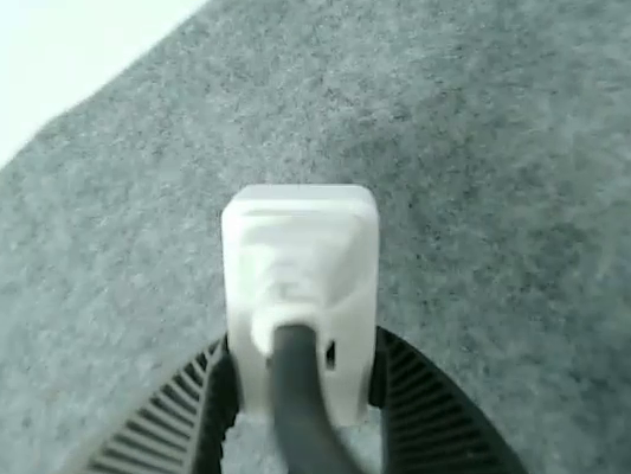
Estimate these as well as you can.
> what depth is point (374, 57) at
0.189 meters
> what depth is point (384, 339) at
0.120 meters
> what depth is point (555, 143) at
0.162 meters
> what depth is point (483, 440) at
0.086 meters
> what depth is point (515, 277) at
0.160 meters
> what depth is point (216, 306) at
0.197 meters
